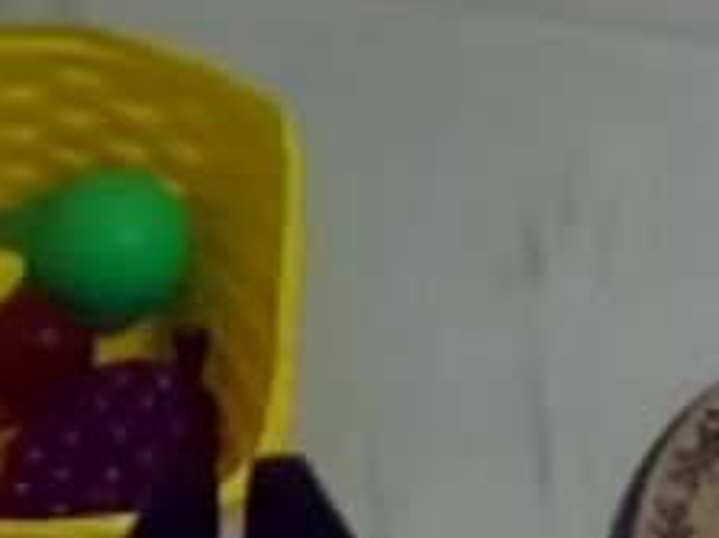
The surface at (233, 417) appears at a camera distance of 45.9 centimeters.
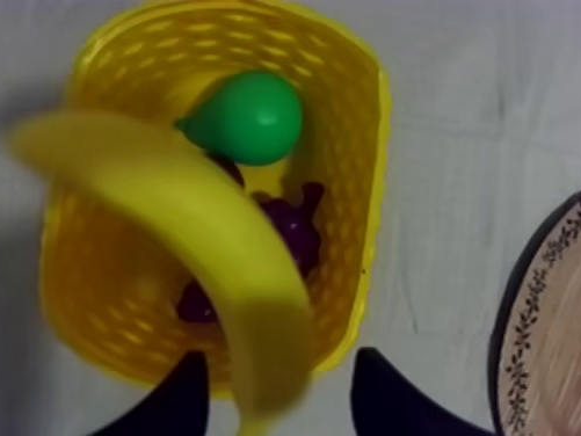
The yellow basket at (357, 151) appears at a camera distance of 26.6 centimeters.
